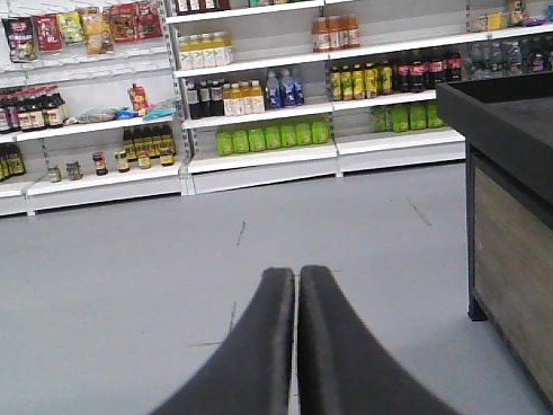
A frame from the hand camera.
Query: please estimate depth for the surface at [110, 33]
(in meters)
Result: 3.257
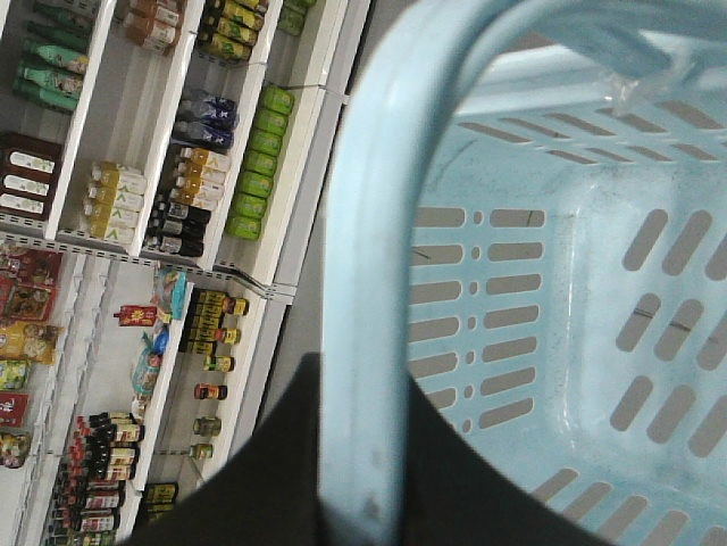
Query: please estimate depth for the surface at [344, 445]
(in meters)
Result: 0.077
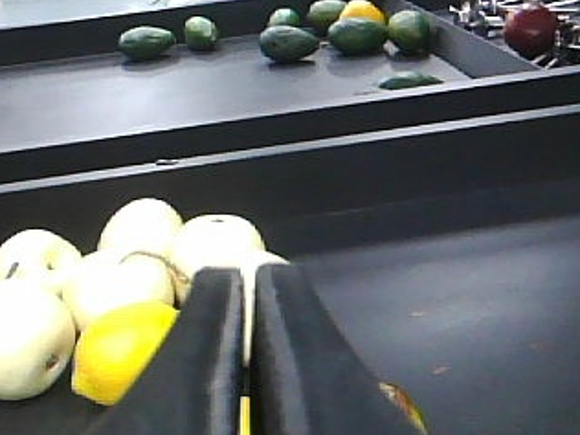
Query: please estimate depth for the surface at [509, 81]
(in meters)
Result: 0.981
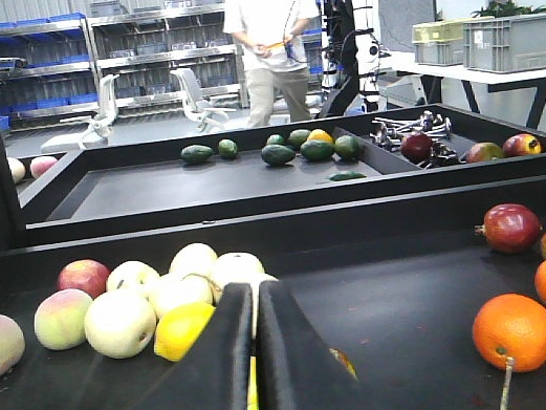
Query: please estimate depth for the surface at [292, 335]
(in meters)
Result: 0.092
